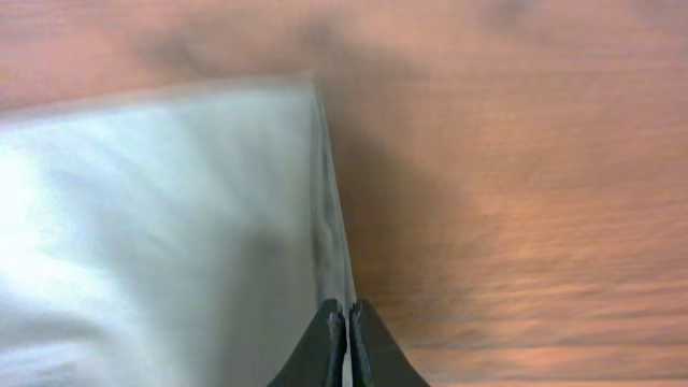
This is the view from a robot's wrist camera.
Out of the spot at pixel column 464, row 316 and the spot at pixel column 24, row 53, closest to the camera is the spot at pixel column 464, row 316.
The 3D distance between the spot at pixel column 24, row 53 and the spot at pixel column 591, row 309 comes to 13 inches.
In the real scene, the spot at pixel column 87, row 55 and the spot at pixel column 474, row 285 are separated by 9 inches, point to point.
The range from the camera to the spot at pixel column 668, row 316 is 6 inches.
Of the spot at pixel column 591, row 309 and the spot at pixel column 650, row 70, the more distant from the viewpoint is the spot at pixel column 650, row 70.
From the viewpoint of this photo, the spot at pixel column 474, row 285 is 6 inches away.
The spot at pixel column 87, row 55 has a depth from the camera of 8 inches.
